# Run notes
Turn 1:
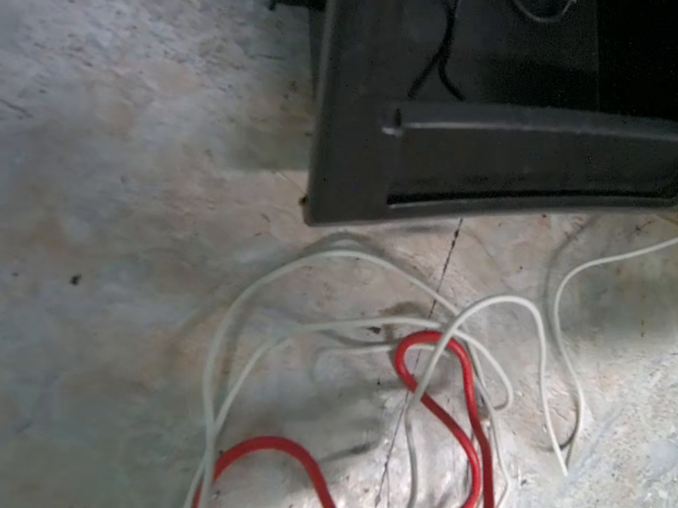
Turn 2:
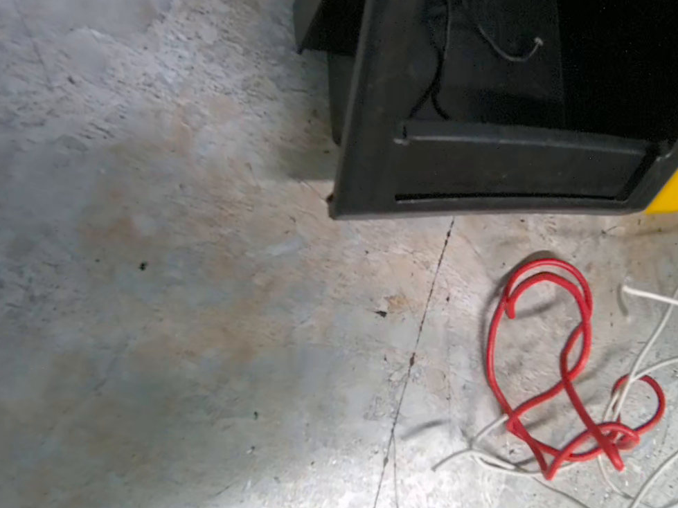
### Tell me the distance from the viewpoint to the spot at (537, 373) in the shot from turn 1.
about 15 cm

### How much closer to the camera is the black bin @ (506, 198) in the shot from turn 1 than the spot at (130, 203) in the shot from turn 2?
3 cm

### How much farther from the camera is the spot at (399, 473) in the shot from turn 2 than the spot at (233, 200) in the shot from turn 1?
3 cm

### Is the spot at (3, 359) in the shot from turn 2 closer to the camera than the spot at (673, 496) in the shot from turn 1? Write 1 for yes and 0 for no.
1

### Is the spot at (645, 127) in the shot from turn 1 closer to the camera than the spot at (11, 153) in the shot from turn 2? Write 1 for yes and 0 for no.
1

